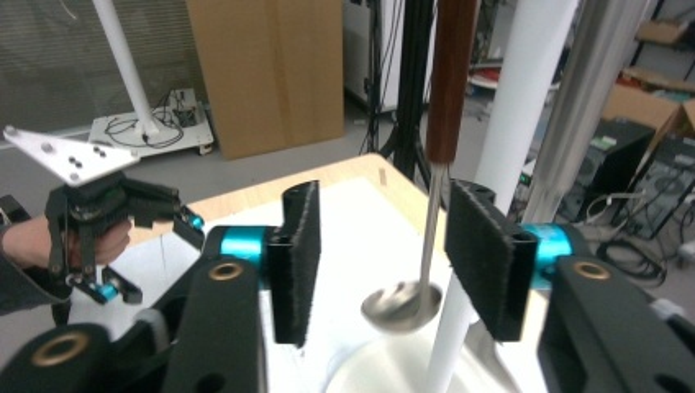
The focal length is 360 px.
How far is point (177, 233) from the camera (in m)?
0.364
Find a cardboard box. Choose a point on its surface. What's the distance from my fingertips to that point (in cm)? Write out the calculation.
Where the fingertips would meet: at (376, 216), depth: about 11.2 cm
Cardboard box: at (269, 43), depth: about 175.7 cm
Ahead = object depth - fingertip depth = 175.7 - 11.2 = 164.5 cm
Right of the fingertips: about -39.6 cm
Down from the fingertips: about -75.9 cm
Straight-line distance = sqrt(ahead^2 + right^2 + down^2) = sqrt(164.5^2 + (-39.6)^2 + (-75.9)^2) = 185.4 cm
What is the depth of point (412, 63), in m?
1.398
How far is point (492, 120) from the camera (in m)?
0.150
